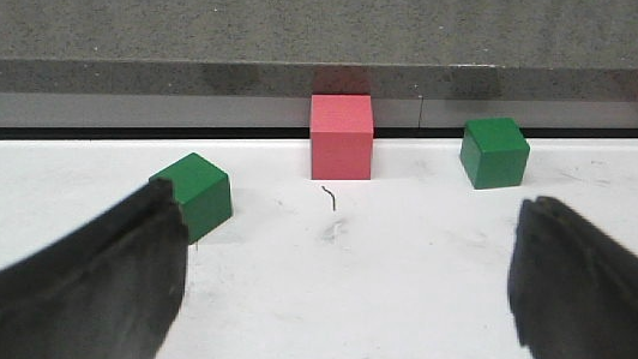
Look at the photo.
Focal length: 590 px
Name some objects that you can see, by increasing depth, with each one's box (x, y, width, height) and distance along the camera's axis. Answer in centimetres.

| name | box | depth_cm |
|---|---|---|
| green block | [150, 152, 83, 92] | 49.2 |
| green block | [461, 118, 69, 71] | 55.0 |
| red block | [311, 95, 62, 85] | 55.2 |

